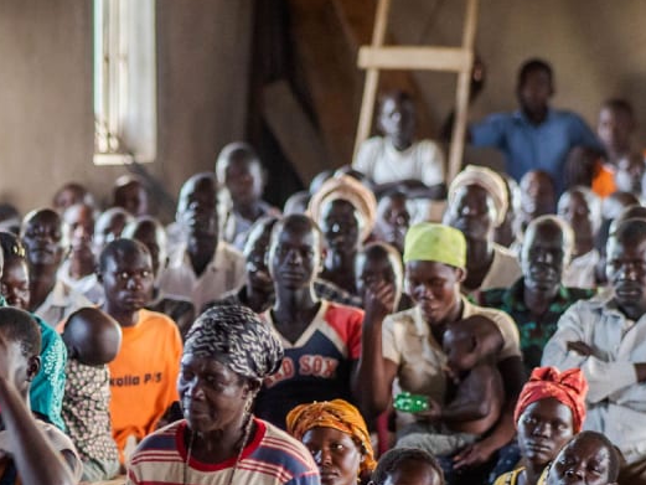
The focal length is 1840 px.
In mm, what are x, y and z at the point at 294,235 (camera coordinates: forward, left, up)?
(6460, 99, 26)

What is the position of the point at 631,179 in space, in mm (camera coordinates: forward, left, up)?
(11153, -1869, 383)

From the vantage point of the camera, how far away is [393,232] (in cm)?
923

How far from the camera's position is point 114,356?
5892 millimetres

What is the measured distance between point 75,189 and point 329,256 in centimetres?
327

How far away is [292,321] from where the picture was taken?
255 inches

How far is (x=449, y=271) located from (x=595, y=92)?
737cm

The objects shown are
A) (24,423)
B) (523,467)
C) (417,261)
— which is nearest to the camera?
(24,423)

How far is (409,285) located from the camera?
6604 millimetres

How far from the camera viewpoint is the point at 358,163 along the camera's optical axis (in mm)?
11710

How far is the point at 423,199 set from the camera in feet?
35.6

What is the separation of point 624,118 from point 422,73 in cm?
202

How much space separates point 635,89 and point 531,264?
6.94 m

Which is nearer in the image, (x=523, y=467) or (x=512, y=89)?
(x=523, y=467)

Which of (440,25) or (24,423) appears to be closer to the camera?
(24,423)

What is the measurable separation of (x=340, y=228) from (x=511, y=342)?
139cm

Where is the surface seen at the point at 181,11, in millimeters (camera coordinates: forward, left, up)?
(12648, 960, 1566)

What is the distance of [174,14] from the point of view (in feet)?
41.3

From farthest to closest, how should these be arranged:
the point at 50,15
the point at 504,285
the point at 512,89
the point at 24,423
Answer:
1. the point at 512,89
2. the point at 50,15
3. the point at 504,285
4. the point at 24,423

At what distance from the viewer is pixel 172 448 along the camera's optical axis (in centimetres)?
425

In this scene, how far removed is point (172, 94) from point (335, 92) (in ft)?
5.35

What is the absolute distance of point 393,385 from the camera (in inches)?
255
